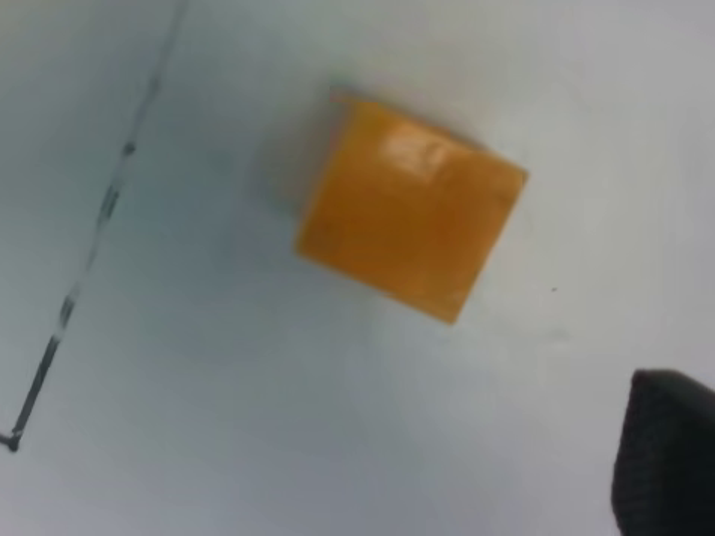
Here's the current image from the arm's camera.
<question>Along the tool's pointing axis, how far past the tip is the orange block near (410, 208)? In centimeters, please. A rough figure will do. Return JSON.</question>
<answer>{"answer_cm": 8}</answer>
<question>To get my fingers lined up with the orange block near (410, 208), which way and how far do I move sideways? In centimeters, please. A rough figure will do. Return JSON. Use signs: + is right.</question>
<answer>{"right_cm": 3}</answer>
